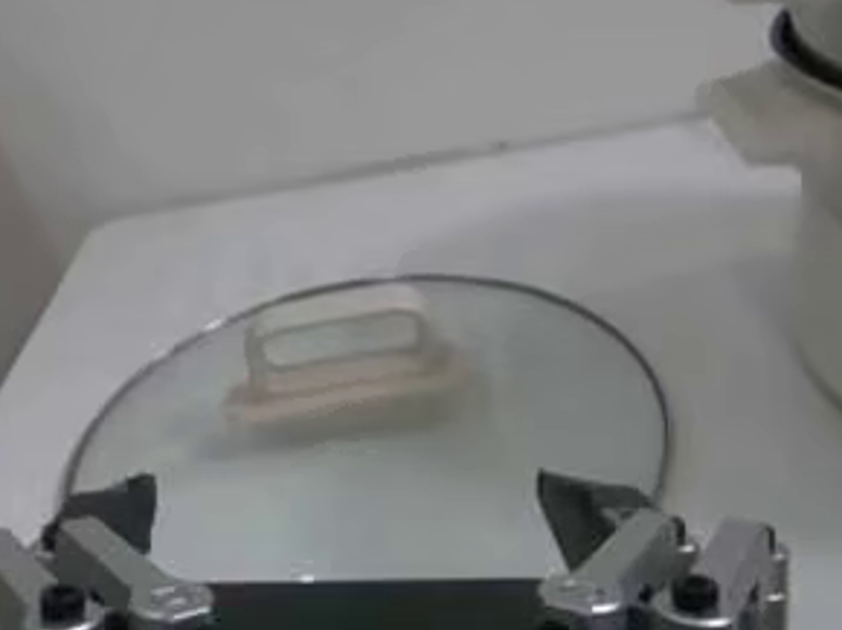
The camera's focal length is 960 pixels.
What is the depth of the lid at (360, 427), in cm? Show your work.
Physical size ≈ 28.5 cm
Opposite edges: (87, 431), (665, 423)
Apparent size = √((665 − 87)² + (431 − 423)²) = 578 px
Depth = focal length × physical size ÷ apparent size = 960 × 28.5 ÷ 578 = 47.3 cm
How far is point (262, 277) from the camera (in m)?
0.629
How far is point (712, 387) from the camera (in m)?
0.437
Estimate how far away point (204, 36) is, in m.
0.725
